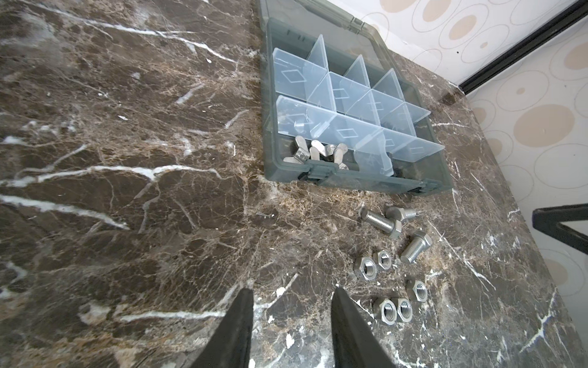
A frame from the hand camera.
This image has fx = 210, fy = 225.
Find the displacement vector from the gripper fingertips to the silver nut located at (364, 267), in centimetres, with components along the camera axes, x forward, y right, z down. -> [15.8, 8.9, 4.7]
